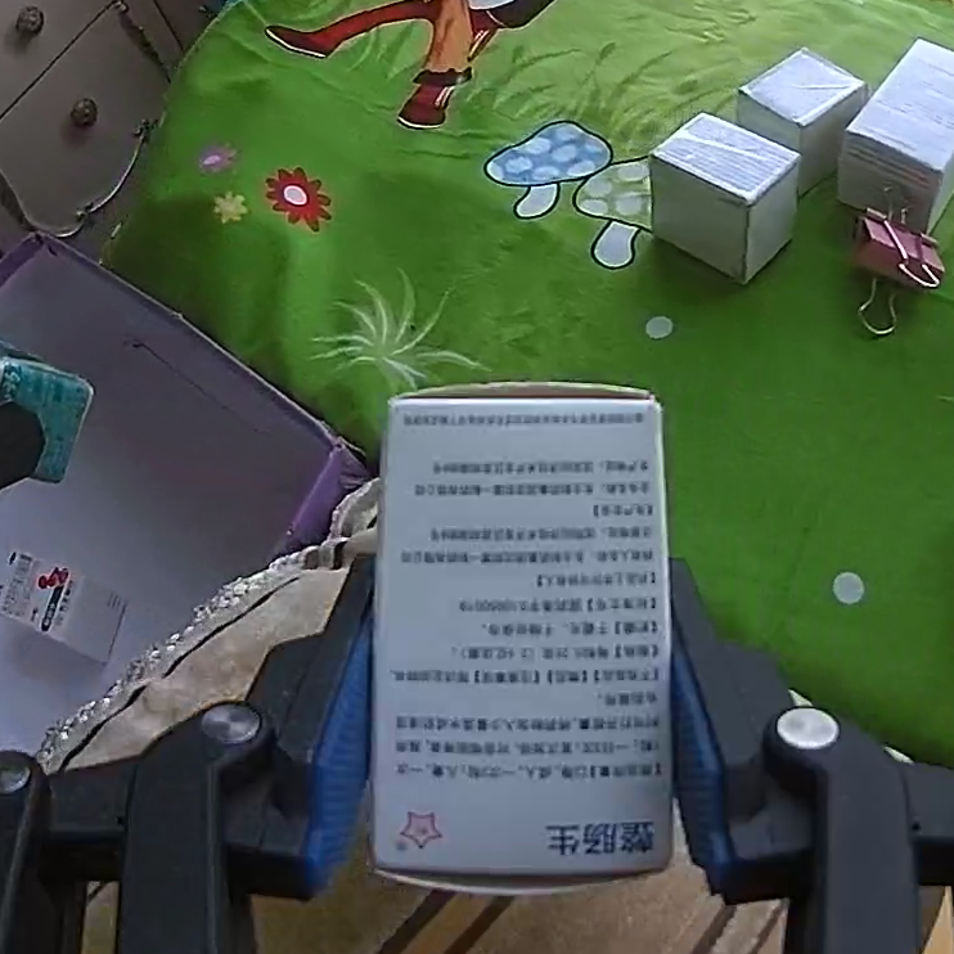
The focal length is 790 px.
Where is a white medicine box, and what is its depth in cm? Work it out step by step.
Location: (518, 625)
Edge pixels: (374, 639), (673, 639)
Size in the image = 673 - 374 = 299 px
Actual size ≈ 3.9 cm
Depth = focal length × actual size / size in the image = 790 × 3.9 / 299 = 10.3 cm
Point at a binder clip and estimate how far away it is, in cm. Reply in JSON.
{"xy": [898, 259], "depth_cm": 24.9}
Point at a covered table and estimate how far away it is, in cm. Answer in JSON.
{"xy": [512, 291], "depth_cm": 30.1}
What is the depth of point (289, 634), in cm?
18.1
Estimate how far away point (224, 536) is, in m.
0.383
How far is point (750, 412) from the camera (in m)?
0.254
